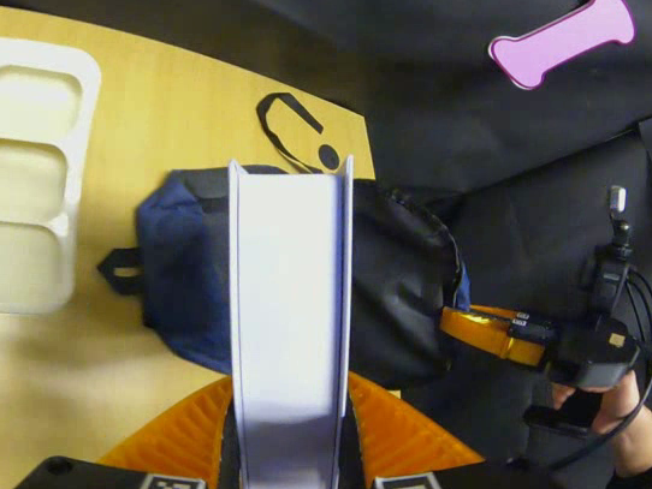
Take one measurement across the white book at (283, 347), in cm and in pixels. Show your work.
Real size ≈ 3.6 cm
Endpoints: (231, 347), (347, 347)
Apparent size = 347 - 231 = 116 px
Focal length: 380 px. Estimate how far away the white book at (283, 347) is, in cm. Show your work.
Depth = focal length · real size / apparent size = 380 · 3.6 / 116 = 11.8 cm
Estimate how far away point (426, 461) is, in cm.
7.7
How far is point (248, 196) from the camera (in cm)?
11.4
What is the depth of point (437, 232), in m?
0.351
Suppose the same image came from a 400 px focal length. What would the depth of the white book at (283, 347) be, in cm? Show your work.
Depth = focal length · real size / apparent size = 400 · 3.6 / 116 = 12.4 cm
